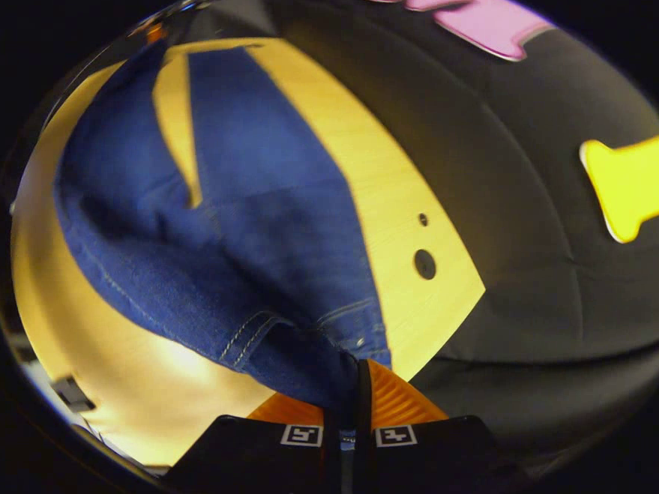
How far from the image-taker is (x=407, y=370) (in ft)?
0.994

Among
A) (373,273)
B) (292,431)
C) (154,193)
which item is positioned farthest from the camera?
(373,273)

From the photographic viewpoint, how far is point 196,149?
26.1 cm

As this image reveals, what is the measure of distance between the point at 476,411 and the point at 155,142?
864 mm

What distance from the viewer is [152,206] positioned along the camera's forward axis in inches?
8.22

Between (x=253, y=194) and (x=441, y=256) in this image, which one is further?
(x=441, y=256)

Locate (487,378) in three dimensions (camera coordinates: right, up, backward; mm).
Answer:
(402, -382, -428)

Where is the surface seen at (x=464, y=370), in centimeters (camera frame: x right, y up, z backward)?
(37.6, -39.3, -51.3)

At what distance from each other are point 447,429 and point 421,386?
2.291ft

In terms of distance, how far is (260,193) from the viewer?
285mm

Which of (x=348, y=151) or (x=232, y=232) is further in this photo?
(x=348, y=151)

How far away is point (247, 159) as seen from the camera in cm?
29.5

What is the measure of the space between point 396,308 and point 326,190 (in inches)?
8.68

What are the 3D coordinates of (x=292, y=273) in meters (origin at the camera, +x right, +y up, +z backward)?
(-0.041, -0.033, -0.263)

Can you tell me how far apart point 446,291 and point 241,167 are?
397 mm

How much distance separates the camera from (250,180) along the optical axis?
0.287m

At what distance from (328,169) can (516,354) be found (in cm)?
60.1

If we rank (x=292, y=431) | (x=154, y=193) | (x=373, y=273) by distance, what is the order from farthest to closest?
1. (x=373, y=273)
2. (x=154, y=193)
3. (x=292, y=431)

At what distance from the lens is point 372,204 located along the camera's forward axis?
0.369 metres

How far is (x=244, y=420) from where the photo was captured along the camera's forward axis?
2.43 inches

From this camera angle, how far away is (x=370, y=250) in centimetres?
34.0

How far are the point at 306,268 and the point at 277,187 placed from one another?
0.129 metres

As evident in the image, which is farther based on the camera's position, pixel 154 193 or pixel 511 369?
pixel 511 369
